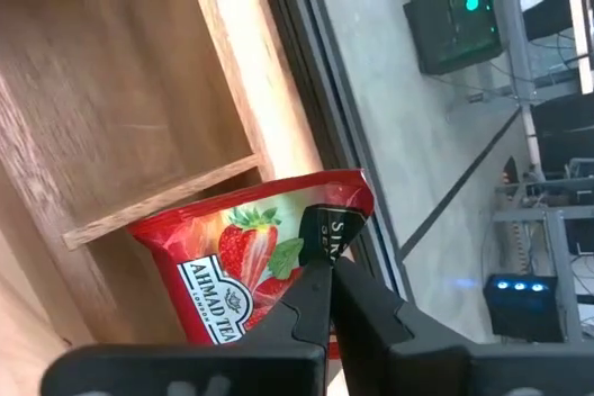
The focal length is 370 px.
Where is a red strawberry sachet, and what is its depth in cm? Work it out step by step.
Location: (232, 243)
Endpoints: (167, 288), (373, 206)
Apparent span = sqrt((373 - 167)^2 + (288 - 206)^2) = 222 px
True span: about 6.4 cm
Depth = focal length * true span / apparent span = 370 * 6.4 / 222 = 10.7 cm
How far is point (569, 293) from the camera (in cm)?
281.8
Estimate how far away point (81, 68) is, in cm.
13.0
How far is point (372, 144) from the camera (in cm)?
192.6
